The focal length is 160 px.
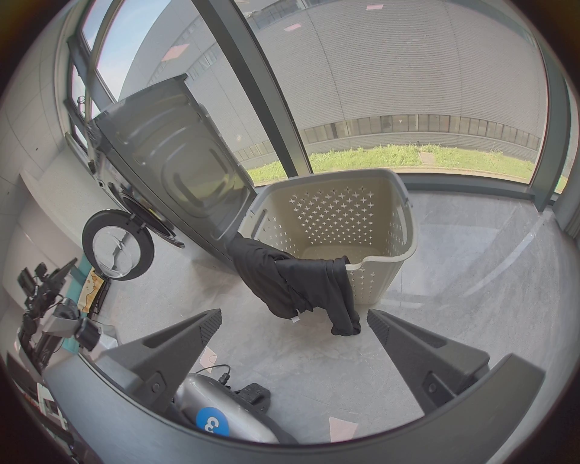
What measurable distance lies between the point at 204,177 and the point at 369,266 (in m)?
0.586

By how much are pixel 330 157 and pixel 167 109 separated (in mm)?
745

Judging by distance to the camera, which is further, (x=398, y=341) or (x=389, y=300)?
(x=389, y=300)

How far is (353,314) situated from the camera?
32.9cm

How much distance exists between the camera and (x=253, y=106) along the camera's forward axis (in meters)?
0.540

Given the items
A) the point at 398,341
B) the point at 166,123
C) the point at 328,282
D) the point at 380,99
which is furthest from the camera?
the point at 380,99

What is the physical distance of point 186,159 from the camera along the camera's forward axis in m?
0.449

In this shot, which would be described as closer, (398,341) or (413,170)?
(398,341)

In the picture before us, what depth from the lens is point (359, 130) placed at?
60.2cm

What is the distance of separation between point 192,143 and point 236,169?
0.229 meters

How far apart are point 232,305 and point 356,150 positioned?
0.957 metres

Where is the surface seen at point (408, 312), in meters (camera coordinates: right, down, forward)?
(0.380, 0.261, 0.396)

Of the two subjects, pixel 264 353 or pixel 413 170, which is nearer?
pixel 264 353

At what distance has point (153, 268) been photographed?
3.968ft

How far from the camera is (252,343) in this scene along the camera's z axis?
1.726ft

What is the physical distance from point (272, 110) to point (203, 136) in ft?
0.974

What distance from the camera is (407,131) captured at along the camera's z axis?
1.684 ft

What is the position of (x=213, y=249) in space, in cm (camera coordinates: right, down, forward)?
(-30.0, 6.8, 57.3)

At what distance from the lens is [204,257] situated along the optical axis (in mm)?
674

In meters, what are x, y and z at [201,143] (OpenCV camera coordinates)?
(-0.329, -0.327, 0.488)

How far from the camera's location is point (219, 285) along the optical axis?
77.5 centimetres

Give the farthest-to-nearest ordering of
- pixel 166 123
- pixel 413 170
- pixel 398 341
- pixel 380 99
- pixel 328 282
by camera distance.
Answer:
pixel 413 170 → pixel 380 99 → pixel 166 123 → pixel 328 282 → pixel 398 341

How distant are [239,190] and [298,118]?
1.452 ft
